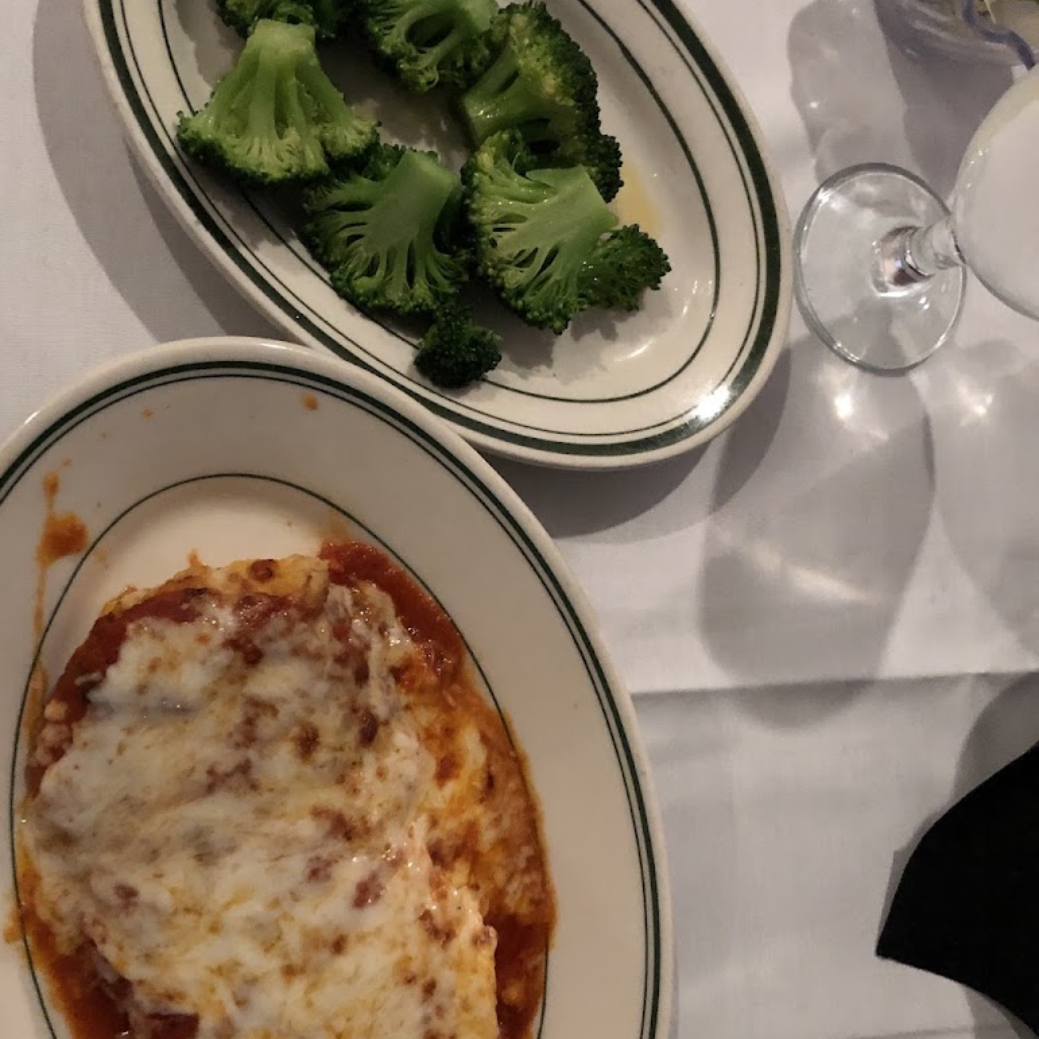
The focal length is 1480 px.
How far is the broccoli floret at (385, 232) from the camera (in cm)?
46.1
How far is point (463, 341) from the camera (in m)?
0.462
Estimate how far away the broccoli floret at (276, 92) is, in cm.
44.7
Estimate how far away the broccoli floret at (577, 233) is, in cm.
48.2
